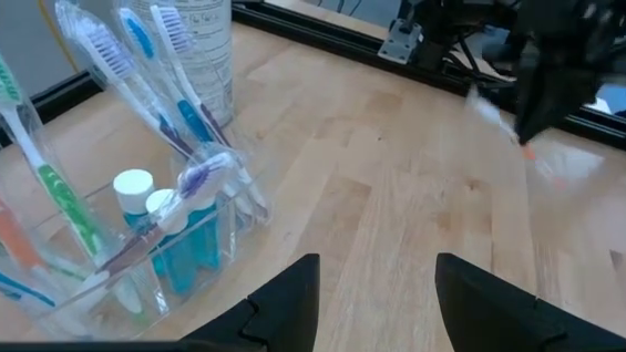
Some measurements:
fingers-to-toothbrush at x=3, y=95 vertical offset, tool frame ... 4.4 centimetres up
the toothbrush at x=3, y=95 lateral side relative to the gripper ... left
